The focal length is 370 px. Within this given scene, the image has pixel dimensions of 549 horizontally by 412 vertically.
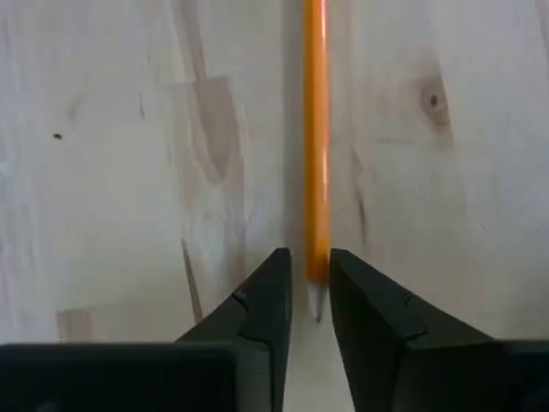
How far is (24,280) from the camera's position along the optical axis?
0.388ft

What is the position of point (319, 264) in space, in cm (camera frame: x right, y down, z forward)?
(1.4, 1.8, 11.1)

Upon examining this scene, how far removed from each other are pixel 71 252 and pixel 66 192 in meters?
0.019

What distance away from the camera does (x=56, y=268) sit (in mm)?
118

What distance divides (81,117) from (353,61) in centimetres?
8.8

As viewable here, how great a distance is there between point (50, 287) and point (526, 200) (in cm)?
15.0

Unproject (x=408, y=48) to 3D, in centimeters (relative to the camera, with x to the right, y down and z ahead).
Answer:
(4.2, -4.9, 11.5)

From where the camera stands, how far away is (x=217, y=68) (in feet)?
0.386

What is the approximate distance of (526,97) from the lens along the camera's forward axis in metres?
0.112

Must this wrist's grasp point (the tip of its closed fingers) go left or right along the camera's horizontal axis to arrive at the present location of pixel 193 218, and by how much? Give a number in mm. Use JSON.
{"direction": "left", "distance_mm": 38}

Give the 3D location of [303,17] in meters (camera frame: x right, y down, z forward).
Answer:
(0.009, -0.059, 0.117)

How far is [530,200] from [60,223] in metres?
0.146

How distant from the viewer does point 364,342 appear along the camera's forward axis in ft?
0.257

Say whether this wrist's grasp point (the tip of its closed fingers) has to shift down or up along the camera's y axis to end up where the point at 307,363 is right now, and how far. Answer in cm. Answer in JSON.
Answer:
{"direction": "down", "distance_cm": 2.9}

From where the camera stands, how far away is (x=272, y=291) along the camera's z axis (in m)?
0.076

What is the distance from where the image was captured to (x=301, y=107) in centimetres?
11.6

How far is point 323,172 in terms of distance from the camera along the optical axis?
112mm

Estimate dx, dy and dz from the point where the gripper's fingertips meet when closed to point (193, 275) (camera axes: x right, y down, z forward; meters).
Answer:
(-0.038, 0.003, 0.007)

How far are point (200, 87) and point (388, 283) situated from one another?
0.081m

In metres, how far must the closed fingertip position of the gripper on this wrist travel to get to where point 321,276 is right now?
0.004

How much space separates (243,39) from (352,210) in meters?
0.064

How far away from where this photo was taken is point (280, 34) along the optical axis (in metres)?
0.117
